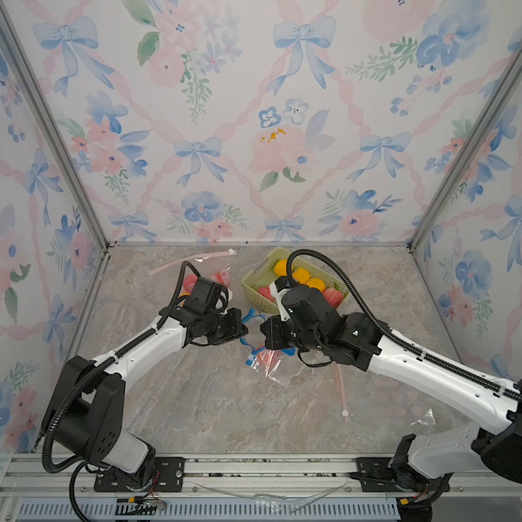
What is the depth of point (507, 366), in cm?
83.1
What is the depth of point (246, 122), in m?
0.92
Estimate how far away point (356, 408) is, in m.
0.86
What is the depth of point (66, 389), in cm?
45.0
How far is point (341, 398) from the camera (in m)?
0.86
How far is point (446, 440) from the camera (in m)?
0.57
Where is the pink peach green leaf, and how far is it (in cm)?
(269, 357), 75.6 cm
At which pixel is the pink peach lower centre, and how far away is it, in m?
(191, 280), 0.970 m
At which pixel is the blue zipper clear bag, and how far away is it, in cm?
(271, 363), 76.0 cm
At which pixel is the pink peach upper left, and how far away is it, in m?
(263, 292), 1.007 m
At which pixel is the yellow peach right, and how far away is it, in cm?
(316, 283), 104.1 cm
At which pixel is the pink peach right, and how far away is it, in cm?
(335, 298), 100.1 cm
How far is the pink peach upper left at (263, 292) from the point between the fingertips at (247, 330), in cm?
18.3
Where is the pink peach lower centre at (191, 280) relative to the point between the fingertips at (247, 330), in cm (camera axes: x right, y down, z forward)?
-16.5, -13.3, 11.0
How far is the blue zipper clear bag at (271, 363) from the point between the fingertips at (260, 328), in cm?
8.9
